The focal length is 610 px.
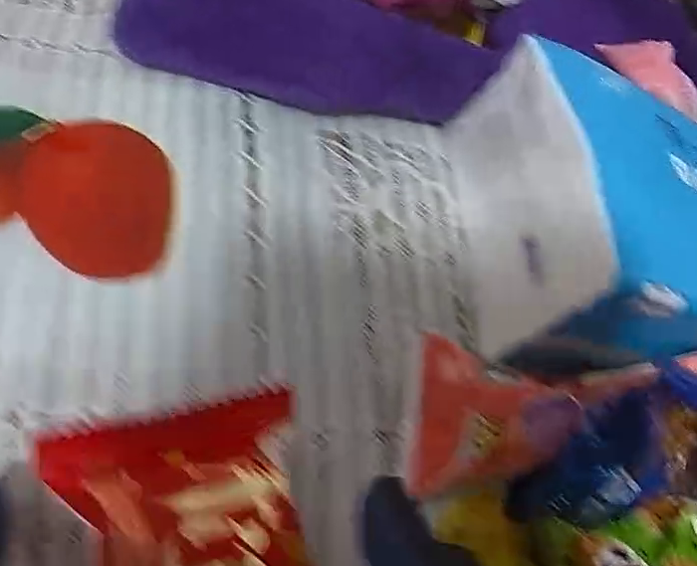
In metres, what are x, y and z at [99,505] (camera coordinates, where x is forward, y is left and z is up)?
(0.099, 0.044, -0.041)

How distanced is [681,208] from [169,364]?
0.468 feet

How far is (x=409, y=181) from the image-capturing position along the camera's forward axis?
0.194 metres

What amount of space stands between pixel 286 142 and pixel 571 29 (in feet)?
0.768

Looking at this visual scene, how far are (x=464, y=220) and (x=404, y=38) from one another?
0.195 feet

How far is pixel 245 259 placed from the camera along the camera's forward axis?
0.511ft

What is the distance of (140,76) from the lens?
17.3 centimetres

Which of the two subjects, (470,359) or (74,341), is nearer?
(74,341)

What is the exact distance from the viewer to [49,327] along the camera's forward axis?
124 mm

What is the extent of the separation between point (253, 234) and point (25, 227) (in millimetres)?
59

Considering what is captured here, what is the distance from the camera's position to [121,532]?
0.098 metres

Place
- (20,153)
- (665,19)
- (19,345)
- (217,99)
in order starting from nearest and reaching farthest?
(19,345), (20,153), (217,99), (665,19)

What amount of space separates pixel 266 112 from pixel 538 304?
0.322 ft

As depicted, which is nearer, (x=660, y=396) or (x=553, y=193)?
(x=660, y=396)

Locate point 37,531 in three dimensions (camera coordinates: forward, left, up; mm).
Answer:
(102, 59, -50)

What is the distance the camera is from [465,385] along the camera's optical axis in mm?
145

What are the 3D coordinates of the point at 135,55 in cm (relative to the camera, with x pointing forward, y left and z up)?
(17.3, 6.2, 7.2)

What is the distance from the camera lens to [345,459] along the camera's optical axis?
0.461 feet

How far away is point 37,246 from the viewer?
0.132 m

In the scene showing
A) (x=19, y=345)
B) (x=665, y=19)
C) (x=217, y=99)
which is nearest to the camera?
(x=19, y=345)

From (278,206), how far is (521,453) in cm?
9.2

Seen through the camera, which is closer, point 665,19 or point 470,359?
point 470,359

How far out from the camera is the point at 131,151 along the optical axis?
0.516 ft
